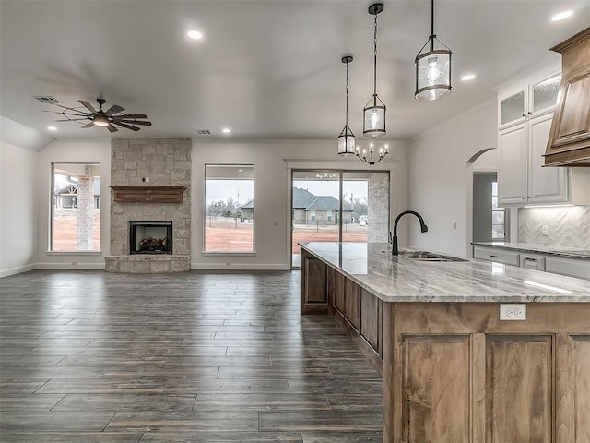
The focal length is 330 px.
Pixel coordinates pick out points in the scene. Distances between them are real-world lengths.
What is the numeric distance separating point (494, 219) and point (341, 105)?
4772mm

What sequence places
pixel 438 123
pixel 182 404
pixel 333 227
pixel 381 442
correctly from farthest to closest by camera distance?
1. pixel 333 227
2. pixel 438 123
3. pixel 182 404
4. pixel 381 442

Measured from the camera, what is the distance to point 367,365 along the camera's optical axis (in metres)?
2.75

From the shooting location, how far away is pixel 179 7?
2.85 metres

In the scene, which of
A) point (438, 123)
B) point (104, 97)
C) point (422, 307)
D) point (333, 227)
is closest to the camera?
point (422, 307)

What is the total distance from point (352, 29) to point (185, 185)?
5.62m

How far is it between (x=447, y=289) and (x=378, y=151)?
258 inches

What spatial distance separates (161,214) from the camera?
25.4 feet

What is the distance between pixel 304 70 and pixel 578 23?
2.68m

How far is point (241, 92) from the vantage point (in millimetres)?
4816

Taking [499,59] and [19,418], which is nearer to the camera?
[19,418]

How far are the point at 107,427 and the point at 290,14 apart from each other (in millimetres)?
3356

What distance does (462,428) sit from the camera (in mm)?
1503

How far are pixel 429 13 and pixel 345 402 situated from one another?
320 cm

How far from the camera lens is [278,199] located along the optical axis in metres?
7.86

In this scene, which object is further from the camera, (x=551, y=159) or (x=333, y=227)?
(x=333, y=227)

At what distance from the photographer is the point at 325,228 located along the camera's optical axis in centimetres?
805

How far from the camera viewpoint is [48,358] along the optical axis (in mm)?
2863

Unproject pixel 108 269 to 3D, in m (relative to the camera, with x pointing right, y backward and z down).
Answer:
(-4.21, -7.47, 1.07)

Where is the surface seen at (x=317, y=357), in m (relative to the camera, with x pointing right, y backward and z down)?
(0.20, -2.93, 1.20)

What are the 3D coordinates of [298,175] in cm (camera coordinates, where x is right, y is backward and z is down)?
(8, -796, -110)

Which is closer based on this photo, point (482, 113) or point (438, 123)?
point (482, 113)

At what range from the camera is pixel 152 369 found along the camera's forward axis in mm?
2676
